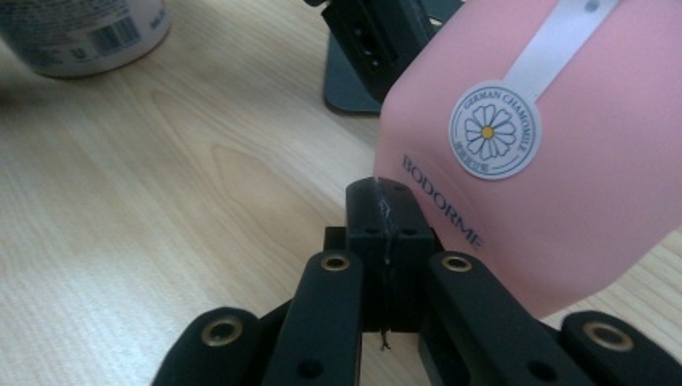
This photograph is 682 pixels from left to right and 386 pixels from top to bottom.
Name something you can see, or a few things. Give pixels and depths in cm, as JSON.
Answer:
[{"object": "daisy sticker", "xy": [493, 129], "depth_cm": 7.3}]

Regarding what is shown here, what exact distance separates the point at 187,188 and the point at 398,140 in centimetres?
11.0

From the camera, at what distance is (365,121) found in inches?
7.27

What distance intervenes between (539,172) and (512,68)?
0.022m

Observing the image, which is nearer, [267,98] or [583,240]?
[583,240]

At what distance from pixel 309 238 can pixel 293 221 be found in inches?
0.44

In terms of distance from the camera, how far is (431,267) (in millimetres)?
72

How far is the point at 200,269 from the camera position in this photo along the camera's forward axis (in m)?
0.137

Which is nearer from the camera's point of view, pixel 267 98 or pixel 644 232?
pixel 644 232

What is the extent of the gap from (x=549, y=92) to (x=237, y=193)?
5.01 inches

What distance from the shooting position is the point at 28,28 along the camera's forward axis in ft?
0.583

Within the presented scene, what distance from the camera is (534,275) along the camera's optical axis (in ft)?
0.252

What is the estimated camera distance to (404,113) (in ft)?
0.278

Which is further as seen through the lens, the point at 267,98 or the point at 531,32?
the point at 267,98

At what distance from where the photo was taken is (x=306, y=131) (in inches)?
7.11

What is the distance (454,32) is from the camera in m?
0.076

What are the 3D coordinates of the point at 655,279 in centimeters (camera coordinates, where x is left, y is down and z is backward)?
(-12.5, 3.4, -13.8)

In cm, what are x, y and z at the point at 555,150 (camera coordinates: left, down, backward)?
(-4.2, -0.8, -6.7)
